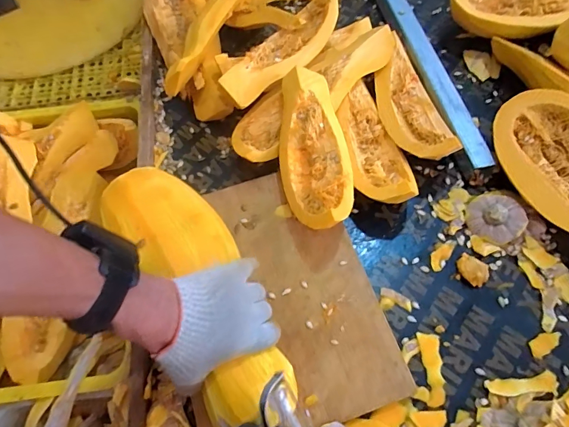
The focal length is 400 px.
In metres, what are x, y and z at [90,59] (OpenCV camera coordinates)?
(-0.414, -0.328, 0.843)

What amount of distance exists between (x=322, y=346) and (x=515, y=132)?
46.2 cm

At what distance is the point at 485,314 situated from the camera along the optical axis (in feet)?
1.849

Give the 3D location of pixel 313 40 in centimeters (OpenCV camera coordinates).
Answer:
(5.3, -31.4, 71.7)

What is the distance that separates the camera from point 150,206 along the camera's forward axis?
1.546ft

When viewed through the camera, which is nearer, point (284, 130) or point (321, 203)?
point (321, 203)

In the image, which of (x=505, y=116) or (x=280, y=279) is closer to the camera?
(x=280, y=279)

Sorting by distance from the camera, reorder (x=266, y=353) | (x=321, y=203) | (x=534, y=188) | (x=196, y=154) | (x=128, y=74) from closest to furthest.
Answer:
(x=266, y=353) < (x=321, y=203) < (x=534, y=188) < (x=196, y=154) < (x=128, y=74)

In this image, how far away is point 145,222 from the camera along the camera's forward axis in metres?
0.458

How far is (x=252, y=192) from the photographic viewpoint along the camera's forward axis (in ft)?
2.114

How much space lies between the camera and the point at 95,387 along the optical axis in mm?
547

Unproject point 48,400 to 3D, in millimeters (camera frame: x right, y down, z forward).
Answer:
(-324, 257, 543)

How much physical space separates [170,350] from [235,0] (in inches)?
26.16

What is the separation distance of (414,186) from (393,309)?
0.180m

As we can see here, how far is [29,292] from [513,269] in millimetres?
612

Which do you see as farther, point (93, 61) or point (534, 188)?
point (93, 61)

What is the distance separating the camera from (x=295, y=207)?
0.582m

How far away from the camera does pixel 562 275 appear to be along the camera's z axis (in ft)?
1.920

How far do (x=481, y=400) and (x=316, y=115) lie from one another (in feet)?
1.525

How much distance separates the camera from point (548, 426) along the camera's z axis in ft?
1.548

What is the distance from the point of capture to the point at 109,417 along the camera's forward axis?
22.08 inches

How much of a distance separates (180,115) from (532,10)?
2.424ft

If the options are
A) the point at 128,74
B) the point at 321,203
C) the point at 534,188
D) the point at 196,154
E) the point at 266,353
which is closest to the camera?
the point at 266,353
